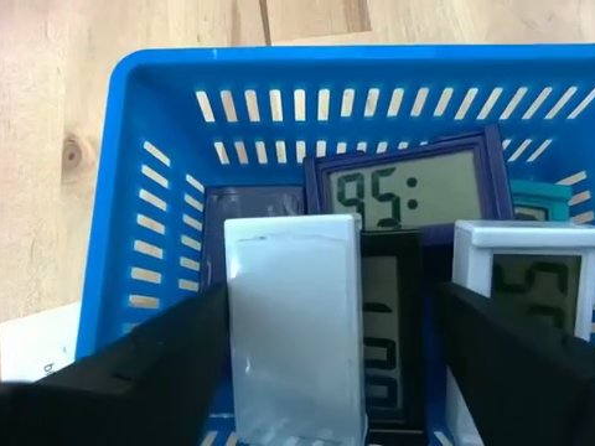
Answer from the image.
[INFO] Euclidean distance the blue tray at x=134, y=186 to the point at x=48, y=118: 3.6in
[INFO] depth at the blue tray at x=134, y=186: 4.0in
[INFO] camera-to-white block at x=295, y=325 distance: 4.0in
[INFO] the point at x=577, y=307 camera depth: 4.0in
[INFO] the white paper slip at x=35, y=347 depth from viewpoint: 4.7in
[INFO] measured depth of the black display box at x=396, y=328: 4.3in
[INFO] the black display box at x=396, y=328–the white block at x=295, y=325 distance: 1.1in
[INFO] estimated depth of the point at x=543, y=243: 3.9in
